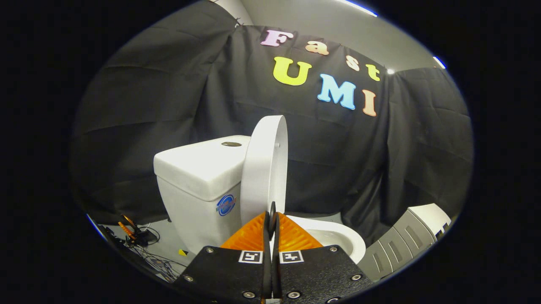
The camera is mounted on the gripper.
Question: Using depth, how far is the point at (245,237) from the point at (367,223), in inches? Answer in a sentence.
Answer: The 3D distance between the point at (245,237) and the point at (367,223) comes to 52.0 in.

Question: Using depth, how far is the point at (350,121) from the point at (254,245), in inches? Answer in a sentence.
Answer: The 3D distance between the point at (350,121) and the point at (254,245) comes to 47.6 in.

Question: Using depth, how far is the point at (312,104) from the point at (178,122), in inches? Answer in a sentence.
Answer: The 3D distance between the point at (312,104) and the point at (178,122) comes to 38.8 in.

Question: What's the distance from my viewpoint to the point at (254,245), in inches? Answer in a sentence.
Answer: The point at (254,245) sits 3.2 in from the camera.

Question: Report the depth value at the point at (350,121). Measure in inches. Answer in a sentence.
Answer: From where the picture was taken, the point at (350,121) is about 39.6 in away.

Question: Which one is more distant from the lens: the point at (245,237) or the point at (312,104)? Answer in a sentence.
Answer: Comparing how far the point at (245,237) and the point at (312,104) are from the camera, the farther is the point at (312,104).

